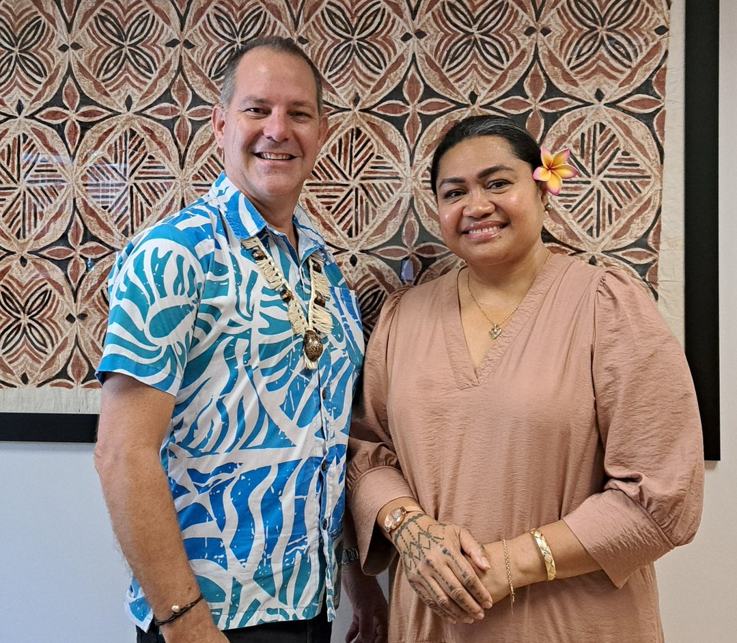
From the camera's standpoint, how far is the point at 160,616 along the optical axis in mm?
982

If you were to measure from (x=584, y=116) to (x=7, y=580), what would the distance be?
74.6 inches

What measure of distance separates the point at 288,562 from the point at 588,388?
604 mm

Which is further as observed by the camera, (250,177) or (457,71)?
(457,71)

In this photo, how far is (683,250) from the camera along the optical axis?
1447 mm

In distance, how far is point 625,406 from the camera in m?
1.08

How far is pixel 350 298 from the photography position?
140 cm

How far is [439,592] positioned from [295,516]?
0.28 metres

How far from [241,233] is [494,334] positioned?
20.0 inches

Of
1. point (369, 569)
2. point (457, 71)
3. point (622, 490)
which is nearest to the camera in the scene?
point (622, 490)

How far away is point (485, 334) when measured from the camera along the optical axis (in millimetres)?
1227

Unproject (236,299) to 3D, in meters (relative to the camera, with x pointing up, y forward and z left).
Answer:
(0.04, 1.09, 0.22)

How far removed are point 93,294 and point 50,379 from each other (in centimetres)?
25

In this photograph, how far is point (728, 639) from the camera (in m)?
1.46

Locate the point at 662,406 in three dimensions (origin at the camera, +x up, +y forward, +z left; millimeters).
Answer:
(-144, 1067, -499)

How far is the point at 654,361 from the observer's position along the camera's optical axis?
3.54ft

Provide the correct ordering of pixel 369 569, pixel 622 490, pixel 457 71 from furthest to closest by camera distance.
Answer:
1. pixel 457 71
2. pixel 369 569
3. pixel 622 490

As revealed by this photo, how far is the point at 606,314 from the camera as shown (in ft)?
3.70

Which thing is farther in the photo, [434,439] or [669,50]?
[669,50]

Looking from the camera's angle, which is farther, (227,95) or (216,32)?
(216,32)

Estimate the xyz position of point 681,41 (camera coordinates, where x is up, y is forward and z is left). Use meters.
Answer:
(0.64, 1.44, -0.72)

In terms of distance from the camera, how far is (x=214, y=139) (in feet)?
5.21

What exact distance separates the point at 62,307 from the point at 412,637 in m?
1.17
